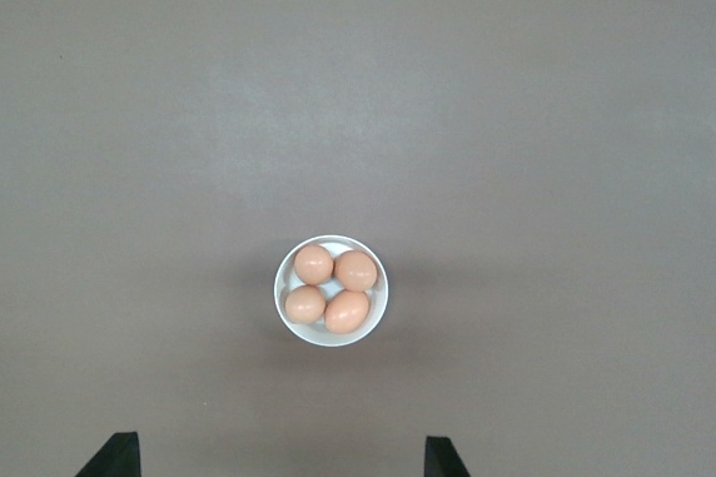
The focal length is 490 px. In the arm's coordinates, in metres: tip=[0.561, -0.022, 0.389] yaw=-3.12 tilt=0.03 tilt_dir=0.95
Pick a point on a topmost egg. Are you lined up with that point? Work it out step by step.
Topmost egg: at (313, 262)
Going straight down, the gripper lands at: (311, 280)
Offset right in the image ≈ 0.002 m
Offset up in the image ≈ 0.020 m
Image right, in the arm's axes = (cos(yaw), sin(yaw)) = (cos(-3.12), sin(-3.12)) = (-1.000, -0.022)
Image up, in the arm's axes = (-sin(yaw), cos(yaw)) = (0.022, -1.000)
Move = offset right * image right + offset up * image up = 0.002 * (-1.000, -0.022) + 0.020 * (0.022, -1.000) = (-0.002, -0.020) m
Goal = tip + move = (0.561, -0.022) + (-0.002, -0.020) = (0.559, -0.042) m
Distance to move = sqrt((-0.002)^2 + (-0.020)^2) = 0.02010 m
Lined up (within 0.02 m)? 0.02010 >= 0.02, so no
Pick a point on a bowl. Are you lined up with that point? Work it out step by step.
Bowl: at (313, 333)
Going straight down, the gripper lands at: (311, 280)
Offset right in the image ≈ 0.001 m
Offset up in the image ≈ -0.061 m
Image right, in the arm's axes = (cos(yaw), sin(yaw)) = (cos(-3.12), sin(-3.12)) = (-1.000, -0.022)
Image up, in the arm's axes = (-sin(yaw), cos(yaw)) = (0.022, -1.000)
Move = offset right * image right + offset up * image up = 0.001 * (-1.000, -0.022) + (-0.061) * (0.022, -1.000) = (-0.002, 0.061) m
Goal = tip + move = (0.561, -0.022) + (-0.002, 0.061) = (0.559, 0.039) m
Distance to move = sqrt((-0.002)^2 + 0.061^2) = 0.061 m
Lined up (within 0.02 m)? 0.061 >= 0.02, so no
